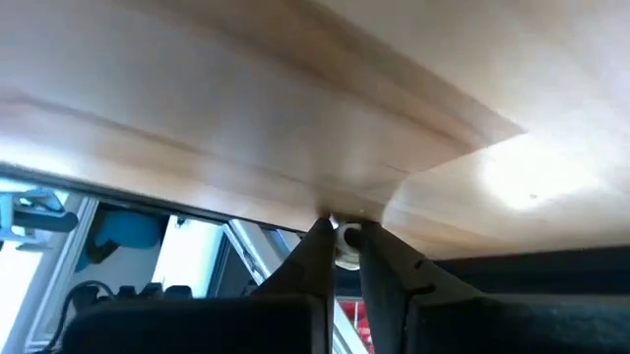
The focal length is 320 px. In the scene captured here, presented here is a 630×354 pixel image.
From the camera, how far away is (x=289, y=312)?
0.112 feet

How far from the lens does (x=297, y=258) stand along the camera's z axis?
0.07 metres

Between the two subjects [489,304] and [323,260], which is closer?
[489,304]

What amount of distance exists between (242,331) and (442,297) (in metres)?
0.04

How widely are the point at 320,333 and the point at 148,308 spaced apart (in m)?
0.02

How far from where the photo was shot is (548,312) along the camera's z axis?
0.112 feet

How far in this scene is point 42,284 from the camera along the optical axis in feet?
7.01

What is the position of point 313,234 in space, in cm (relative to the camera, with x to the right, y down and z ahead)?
(-0.2, 1.6, 9.0)

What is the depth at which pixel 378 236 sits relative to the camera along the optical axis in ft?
0.29

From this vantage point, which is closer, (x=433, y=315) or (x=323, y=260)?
(x=433, y=315)

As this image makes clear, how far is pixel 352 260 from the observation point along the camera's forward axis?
4.12 inches

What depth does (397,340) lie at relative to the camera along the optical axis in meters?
0.07

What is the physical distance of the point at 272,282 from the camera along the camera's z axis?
6.3 cm

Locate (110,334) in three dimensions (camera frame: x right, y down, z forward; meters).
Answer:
(-0.023, 0.018, 0.035)

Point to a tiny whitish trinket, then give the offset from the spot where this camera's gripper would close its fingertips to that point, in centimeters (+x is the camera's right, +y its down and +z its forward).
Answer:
(346, 242), offset (-0.2, 0.2, -0.6)

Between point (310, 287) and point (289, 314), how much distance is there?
0.03 metres

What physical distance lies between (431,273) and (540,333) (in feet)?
0.11
